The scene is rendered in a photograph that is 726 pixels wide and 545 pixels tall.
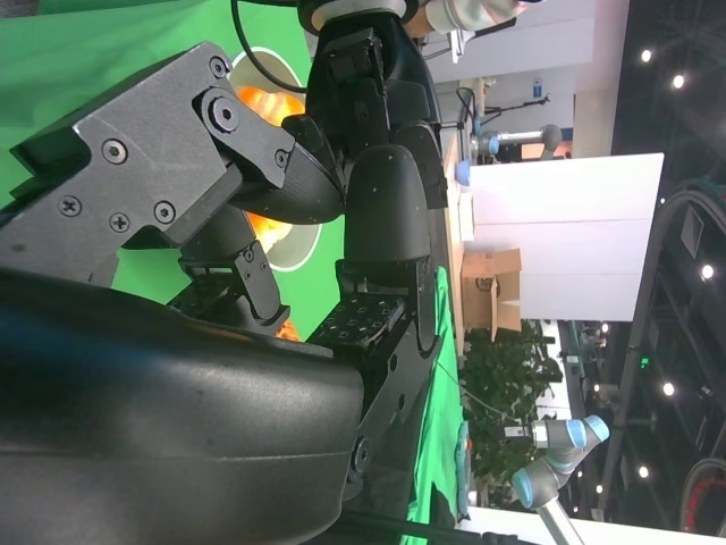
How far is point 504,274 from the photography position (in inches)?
95.41

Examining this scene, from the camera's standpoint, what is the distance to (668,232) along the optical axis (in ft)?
15.460

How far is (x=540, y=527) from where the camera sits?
5.981ft

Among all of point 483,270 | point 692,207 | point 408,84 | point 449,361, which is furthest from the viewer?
point 692,207

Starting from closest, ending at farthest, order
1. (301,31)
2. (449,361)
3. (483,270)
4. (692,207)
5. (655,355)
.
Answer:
(301,31) < (449,361) < (483,270) < (692,207) < (655,355)

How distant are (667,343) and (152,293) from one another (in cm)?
595.7

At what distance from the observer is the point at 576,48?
3.522 metres

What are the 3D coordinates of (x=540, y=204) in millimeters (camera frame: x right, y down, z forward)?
(930, -359, 2388)

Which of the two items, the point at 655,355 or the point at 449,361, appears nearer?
the point at 449,361

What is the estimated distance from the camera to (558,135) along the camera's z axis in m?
2.540

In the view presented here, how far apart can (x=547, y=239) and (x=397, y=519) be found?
2024 millimetres

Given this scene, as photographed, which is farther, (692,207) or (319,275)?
(692,207)

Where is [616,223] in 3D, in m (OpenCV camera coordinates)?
(1.331, -0.258, 2.355)

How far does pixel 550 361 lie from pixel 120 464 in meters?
4.836

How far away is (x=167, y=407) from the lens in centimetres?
8.1

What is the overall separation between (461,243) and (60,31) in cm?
225.5

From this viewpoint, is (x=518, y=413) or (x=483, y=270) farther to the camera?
(x=518, y=413)

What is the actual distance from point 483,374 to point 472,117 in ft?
8.781

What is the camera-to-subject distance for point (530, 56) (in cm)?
360.2

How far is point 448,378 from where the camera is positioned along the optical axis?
140.4 cm

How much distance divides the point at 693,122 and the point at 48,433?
17.889ft

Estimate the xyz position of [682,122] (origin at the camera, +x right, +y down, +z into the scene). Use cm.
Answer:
(315.5, -150.3, 439.1)

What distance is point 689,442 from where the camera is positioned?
4.726m
